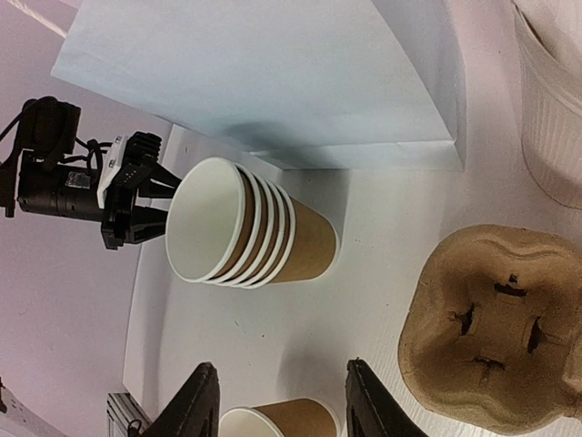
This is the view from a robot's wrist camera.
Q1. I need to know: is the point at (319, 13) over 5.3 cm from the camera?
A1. yes

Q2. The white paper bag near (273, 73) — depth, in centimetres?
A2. 15.4 cm

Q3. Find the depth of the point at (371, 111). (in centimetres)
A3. 17.8 cm

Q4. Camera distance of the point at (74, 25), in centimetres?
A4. 11.4 cm

